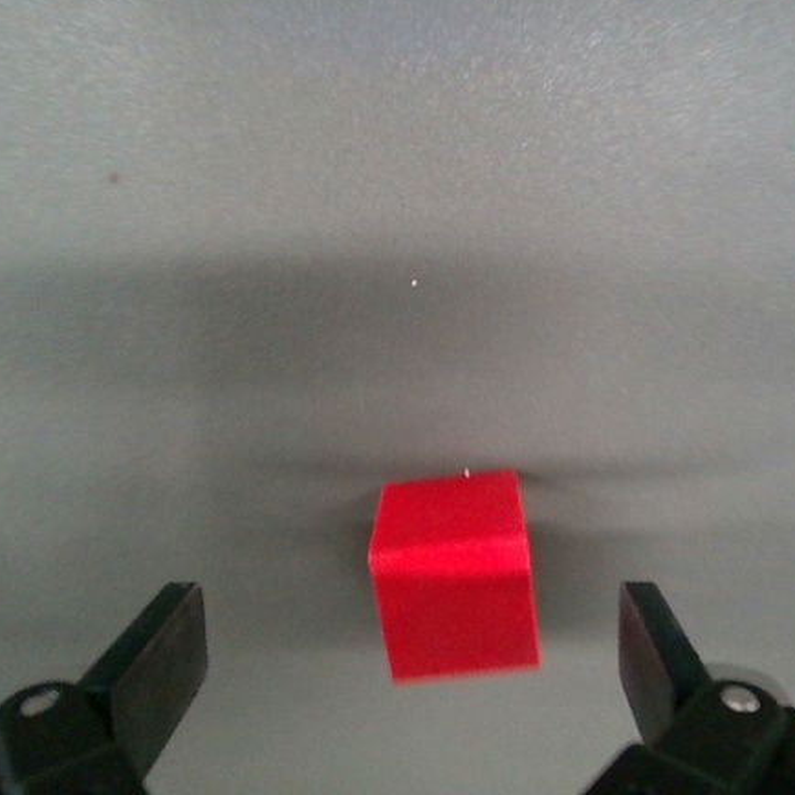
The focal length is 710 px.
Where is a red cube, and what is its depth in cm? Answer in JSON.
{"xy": [449, 543], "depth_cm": 15.4}
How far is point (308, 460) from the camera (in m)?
0.19
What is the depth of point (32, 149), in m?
0.17
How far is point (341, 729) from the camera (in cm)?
20.8
